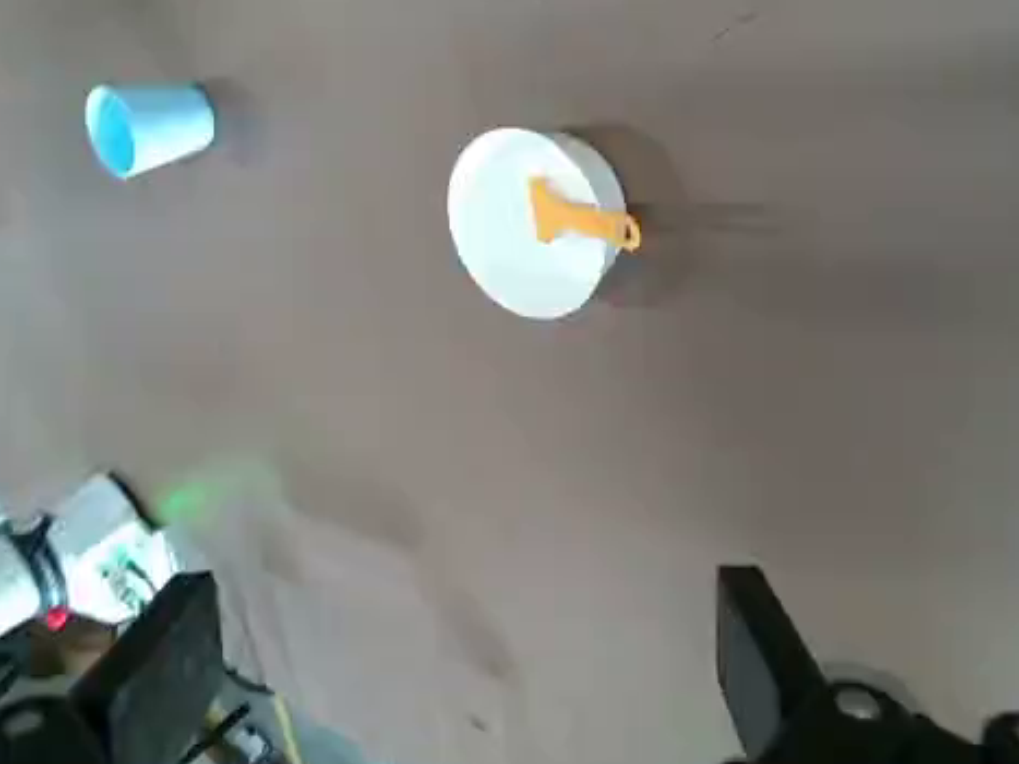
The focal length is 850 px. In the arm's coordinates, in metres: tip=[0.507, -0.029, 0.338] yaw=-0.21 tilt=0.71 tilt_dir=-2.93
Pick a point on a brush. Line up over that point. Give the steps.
Brush: at (583, 217)
Spot straight below the gripper: (942, 173)
Error right in the picture ≈ -0.177 m
Error up in the picture ≈ -0.045 m
Picture right, in the arm's axes = (cos(yaw), sin(yaw)) = (cos(-0.21), sin(-0.21)) = (0.978, -0.208)
Picture up, in the arm's axes = (-sin(yaw), cos(yaw)) = (0.208, 0.978)
Move = error right * picture right + error up * picture up = -0.177 * (0.978, -0.208) + (-0.045) * (0.208, 0.978) = (-0.182, -0.007) m
Goal = tip + move = (0.507, -0.029) + (-0.182, -0.007) = (0.325, -0.036) m
Distance to move = sqrt((-0.182)^2 + (-0.007)^2) = 0.182 m
Lined up already (within 0.02 m)? 0.182 >= 0.02, so no
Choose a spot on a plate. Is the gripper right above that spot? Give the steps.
Plate: at (524, 225)
Spot straight below the gripper: (942, 173)
Error right in the picture ≈ -0.233 m
Error up in the picture ≈ -0.066 m
Picture right, in the arm's axes = (cos(yaw), sin(yaw)) = (cos(-0.21), sin(-0.21)) = (0.978, -0.208)
Picture up, in the arm's axes = (-sin(yaw), cos(yaw)) = (0.208, 0.978)
Move = error right * picture right + error up * picture up = -0.233 * (0.978, -0.208) + (-0.066) * (0.208, 0.978) = (-0.242, -0.016) m
Goal = tip + move = (0.507, -0.029) + (-0.242, -0.016) = (0.265, -0.045) m
Distance to move = sqrt((-0.242)^2 + (-0.016)^2) = 0.243 m
Lined up (within 0.02 m)? 0.243 >= 0.02, so no
